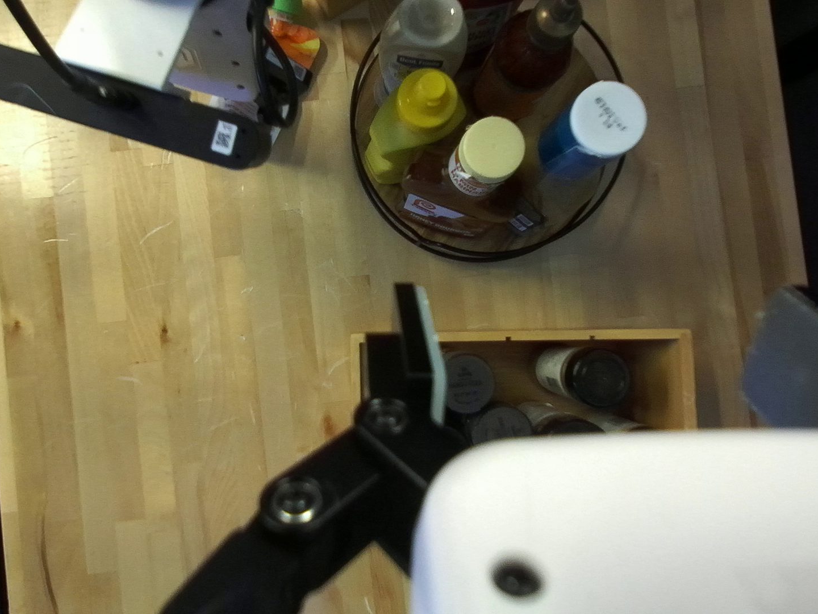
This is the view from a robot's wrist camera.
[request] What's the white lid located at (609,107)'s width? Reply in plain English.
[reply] roughly 42 millimeters
